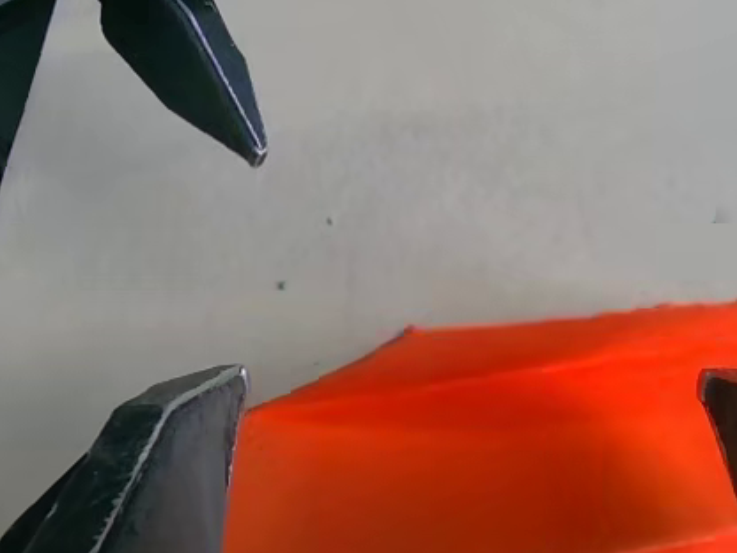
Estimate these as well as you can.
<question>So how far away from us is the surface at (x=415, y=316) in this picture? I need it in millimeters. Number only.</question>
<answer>171</answer>
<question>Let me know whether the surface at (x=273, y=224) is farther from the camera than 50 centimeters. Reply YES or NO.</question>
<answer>NO</answer>
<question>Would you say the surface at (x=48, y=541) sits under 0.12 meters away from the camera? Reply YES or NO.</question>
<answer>YES</answer>
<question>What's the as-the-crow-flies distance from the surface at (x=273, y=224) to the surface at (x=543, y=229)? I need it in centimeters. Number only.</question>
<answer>7</answer>
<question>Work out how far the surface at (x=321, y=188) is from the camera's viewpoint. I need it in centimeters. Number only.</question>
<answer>20</answer>
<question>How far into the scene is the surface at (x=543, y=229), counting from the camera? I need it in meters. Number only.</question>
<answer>0.18</answer>
